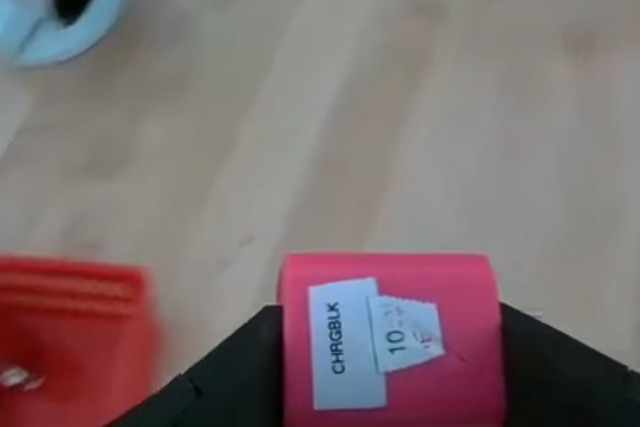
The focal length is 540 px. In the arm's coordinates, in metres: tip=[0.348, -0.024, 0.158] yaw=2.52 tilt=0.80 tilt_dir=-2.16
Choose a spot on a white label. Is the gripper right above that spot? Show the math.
White label: pixel (386, 342)
Going straight down, the gripper lands at: (383, 323)
Offset right in the picture ≈ -0.001 m
Offset up in the picture ≈ -0.008 m
Picture right, in the arm's axes = (cos(yaw), sin(yaw)) = (cos(2.52), sin(2.52)) = (-0.813, 0.582)
Picture up, in the arm's axes = (-sin(yaw), cos(yaw)) = (-0.582, -0.813)
Move = offset right * picture right + offset up * picture up = -0.001 * (-0.813, 0.582) + (-0.008) * (-0.582, -0.813) = (0.005, 0.006) m
New position = tip + move = (0.348, -0.024) + (0.005, 0.006) = (0.353, -0.018) m
Distance to move = sqrt(0.005^2 + 0.006^2) = 0.008 m
Lined up (within 0.02 m)? 0.008 < 0.02, so yes
